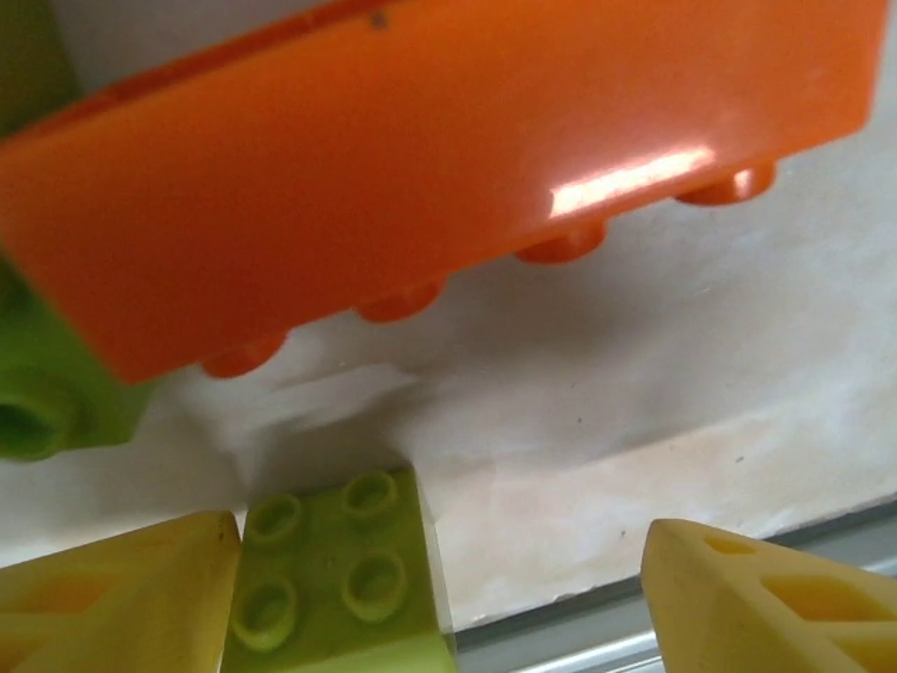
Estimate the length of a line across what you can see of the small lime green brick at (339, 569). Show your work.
True size ~ 3.1 cm
Edges: (238, 569), (429, 569)
Size in the image = 429 - 238 = 191 px
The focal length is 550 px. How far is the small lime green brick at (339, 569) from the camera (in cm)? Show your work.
Depth = focal length * true size / size in the image = 550 * 3.1 / 191 = 8.9 cm
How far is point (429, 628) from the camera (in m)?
0.076
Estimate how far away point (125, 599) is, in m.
0.063
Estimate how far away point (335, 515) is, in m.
0.094
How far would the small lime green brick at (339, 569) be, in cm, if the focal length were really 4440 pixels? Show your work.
Depth = focal length * true size / size in the image = 4440 * 3.1 / 191 = 72.1 cm
